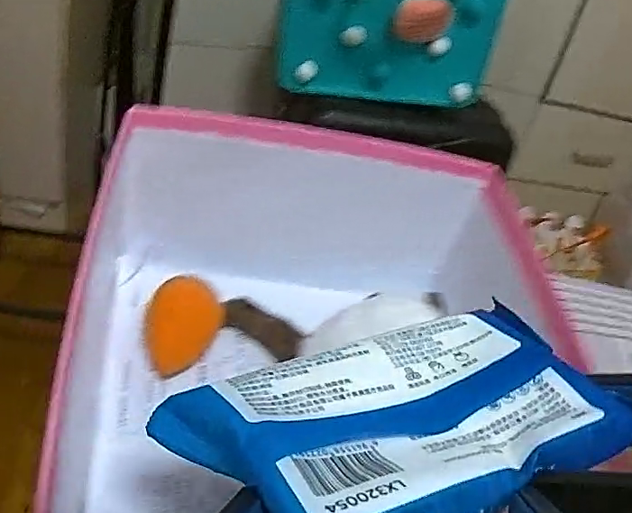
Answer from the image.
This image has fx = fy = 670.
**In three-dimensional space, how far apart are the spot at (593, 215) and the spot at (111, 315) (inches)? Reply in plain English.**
The distance from the spot at (593, 215) to the spot at (111, 315) is 50.4 inches.

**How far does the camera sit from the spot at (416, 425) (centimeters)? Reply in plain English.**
In this image, the depth of the spot at (416, 425) is roughly 16.4 centimeters.

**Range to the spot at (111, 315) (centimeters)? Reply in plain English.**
The distance between the lens and the spot at (111, 315) is 35.5 centimeters.

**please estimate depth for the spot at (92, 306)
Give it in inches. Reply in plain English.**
The spot at (92, 306) has a depth from the camera of 10.5 inches.

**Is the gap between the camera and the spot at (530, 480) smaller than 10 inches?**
yes

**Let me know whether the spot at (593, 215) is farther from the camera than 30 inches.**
yes

